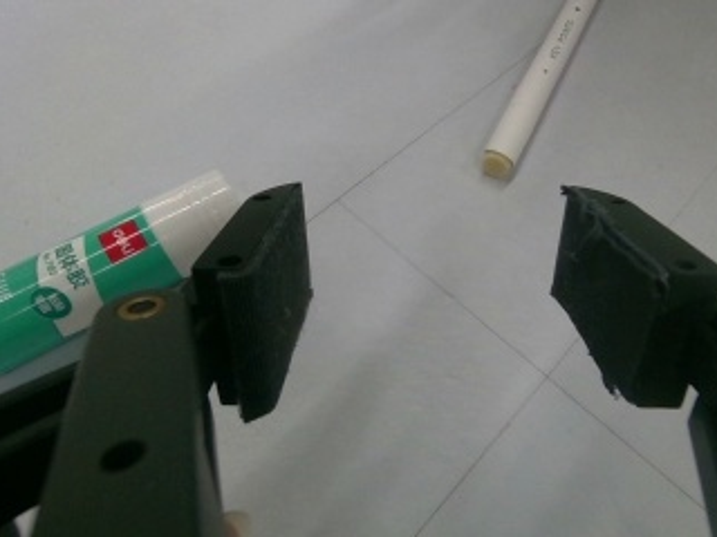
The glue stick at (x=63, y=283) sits 5 inches from the camera.
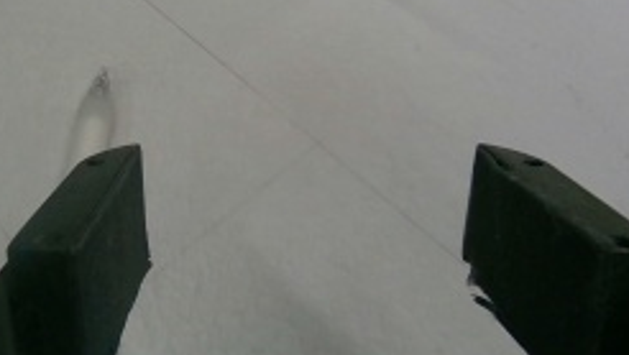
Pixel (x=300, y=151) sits 7 inches from the camera.
